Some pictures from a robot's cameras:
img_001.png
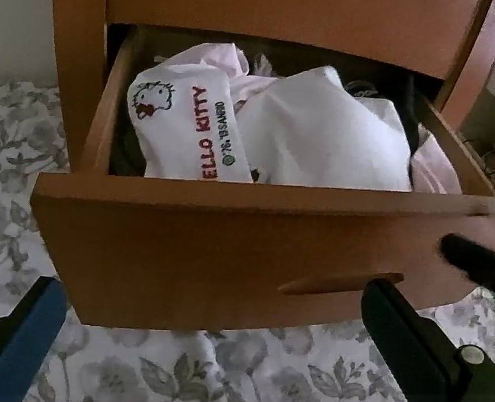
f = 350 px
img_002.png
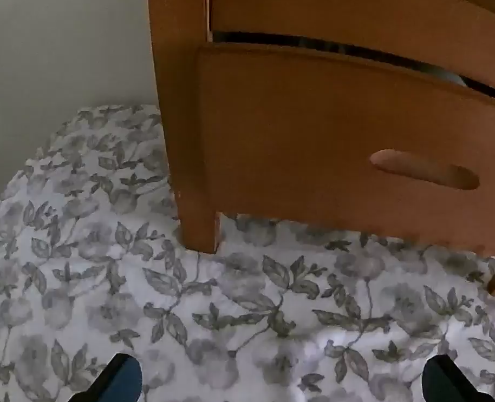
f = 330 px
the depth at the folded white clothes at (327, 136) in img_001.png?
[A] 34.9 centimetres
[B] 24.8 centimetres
B

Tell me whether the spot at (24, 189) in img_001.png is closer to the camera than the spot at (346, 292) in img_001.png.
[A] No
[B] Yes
A

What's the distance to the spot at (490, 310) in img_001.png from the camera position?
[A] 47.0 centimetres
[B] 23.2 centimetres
A

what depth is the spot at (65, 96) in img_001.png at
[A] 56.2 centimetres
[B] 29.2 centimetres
B

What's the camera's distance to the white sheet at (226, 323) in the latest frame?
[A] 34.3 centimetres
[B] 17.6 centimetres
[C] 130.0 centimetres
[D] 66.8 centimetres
A

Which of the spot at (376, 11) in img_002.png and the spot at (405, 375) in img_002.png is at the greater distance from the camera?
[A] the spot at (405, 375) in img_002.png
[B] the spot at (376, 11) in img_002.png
A

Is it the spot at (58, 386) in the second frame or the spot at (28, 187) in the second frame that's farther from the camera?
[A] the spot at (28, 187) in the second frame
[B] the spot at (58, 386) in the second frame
A

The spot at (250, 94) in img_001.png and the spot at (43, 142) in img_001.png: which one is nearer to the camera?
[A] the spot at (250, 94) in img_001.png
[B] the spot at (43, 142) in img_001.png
A

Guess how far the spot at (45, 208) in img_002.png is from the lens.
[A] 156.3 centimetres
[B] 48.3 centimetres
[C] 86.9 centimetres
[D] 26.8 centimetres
B

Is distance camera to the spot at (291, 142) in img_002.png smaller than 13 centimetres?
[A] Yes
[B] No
B

